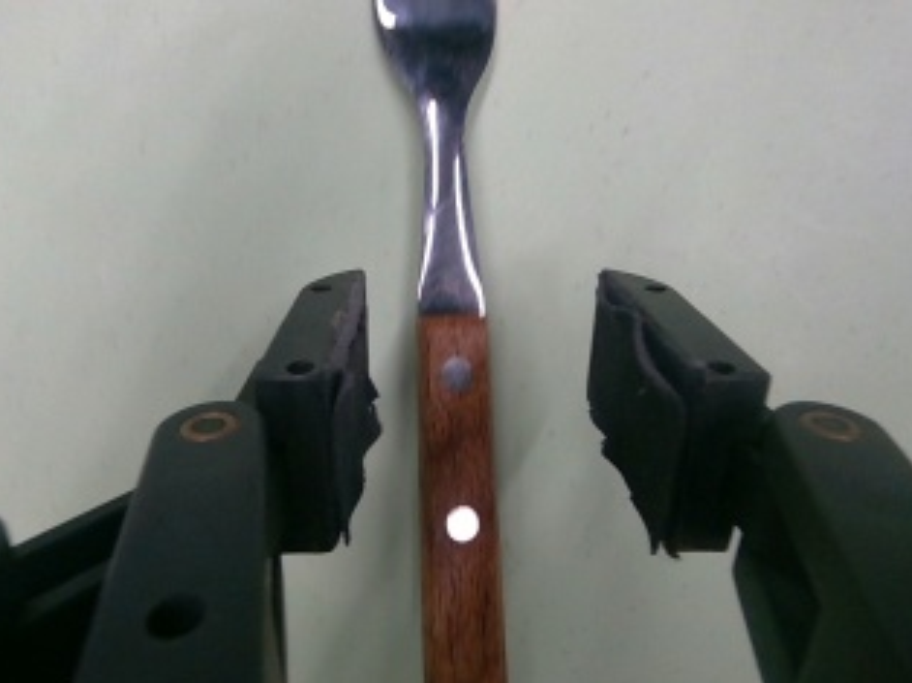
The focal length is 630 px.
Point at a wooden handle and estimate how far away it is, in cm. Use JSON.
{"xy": [463, 576], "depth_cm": 11.1}
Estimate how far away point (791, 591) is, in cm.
6.8
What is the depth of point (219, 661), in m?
0.046
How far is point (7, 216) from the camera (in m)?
0.119
